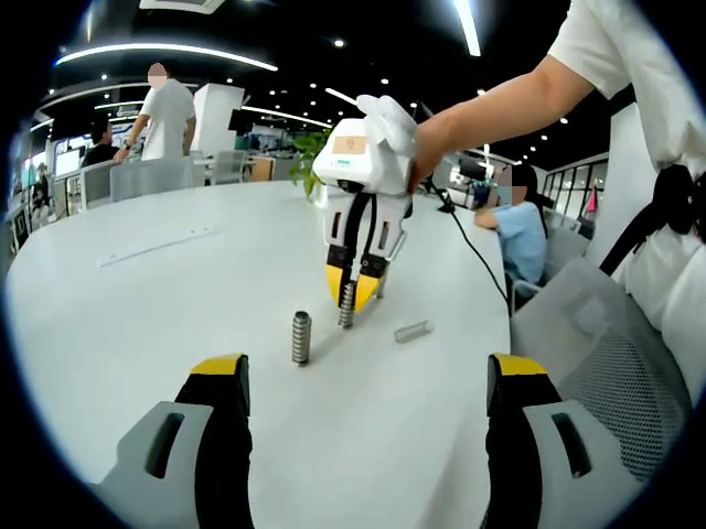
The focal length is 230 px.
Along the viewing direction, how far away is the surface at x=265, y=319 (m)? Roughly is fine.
It's 0.24 metres away.
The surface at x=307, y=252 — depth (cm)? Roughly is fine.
42 centimetres, roughly.
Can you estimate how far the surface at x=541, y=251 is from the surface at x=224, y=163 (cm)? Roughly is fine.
It's about 348 centimetres.
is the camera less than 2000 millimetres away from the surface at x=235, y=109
no
